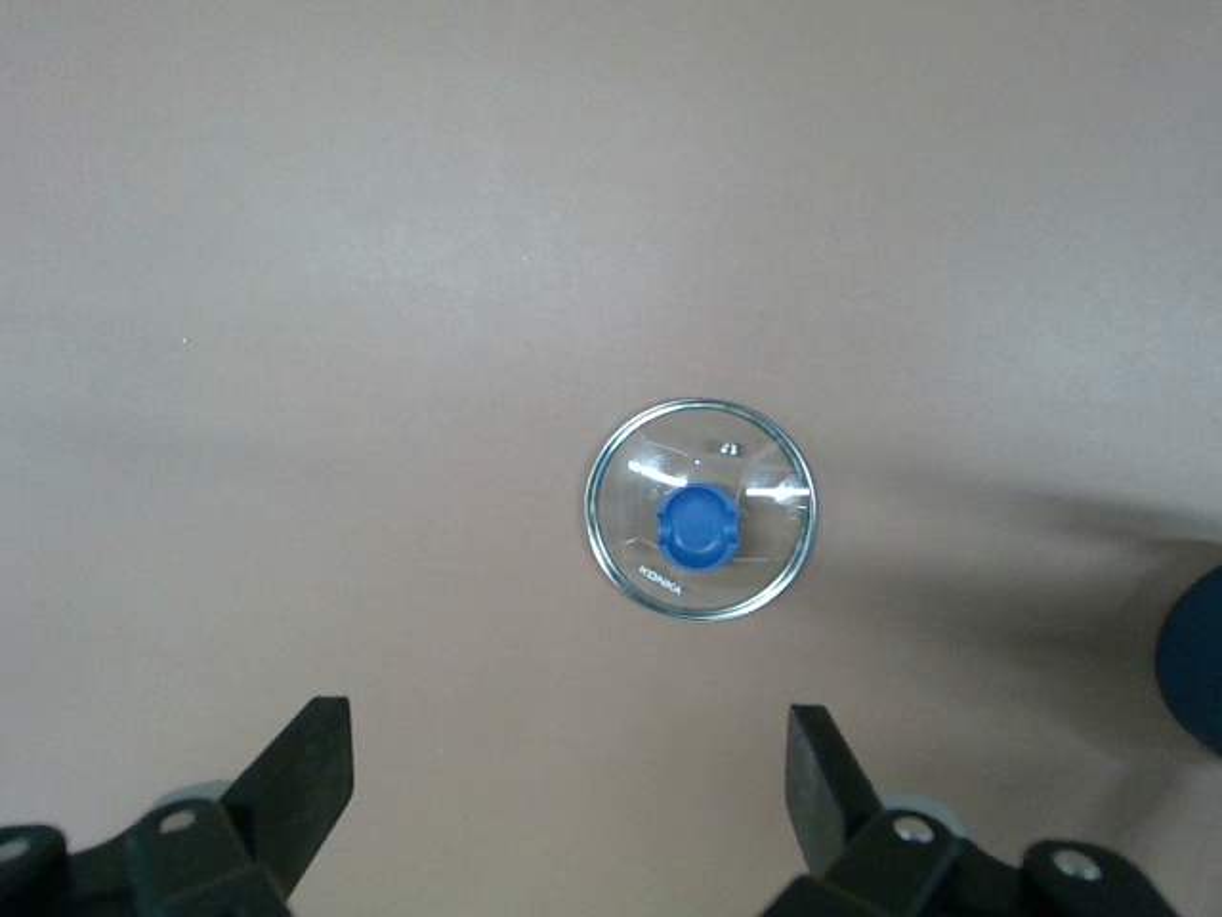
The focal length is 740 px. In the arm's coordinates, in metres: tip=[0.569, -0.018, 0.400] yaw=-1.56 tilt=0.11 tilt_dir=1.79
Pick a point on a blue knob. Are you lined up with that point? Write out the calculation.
Blue knob: pixel (697, 516)
Spot straight below the gripper: (662, 488)
Gap right in the image ≈ 0.027 m
Gap up in the image ≈ -0.012 m
Image right, in the arm's axes = (cos(yaw), sin(yaw)) = (cos(-1.56), sin(-1.56)) = (0.011, -1.000)
Image up, in the arm's axes = (-sin(yaw), cos(yaw)) = (1.000, 0.011)
Move = gap right × image right + gap up × image up = 0.027 × (0.011, -1.000) + (-0.012) × (1.000, 0.011) = (-0.012, -0.027) m
New position = tip + move = (0.569, -0.018) + (-0.012, -0.027) = (0.557, -0.045) m
Length of the move = √((-0.012)² + (-0.027)²) = 0.030 m
Lined up (within 0.02 m)? 0.030 ≥ 0.02, so no
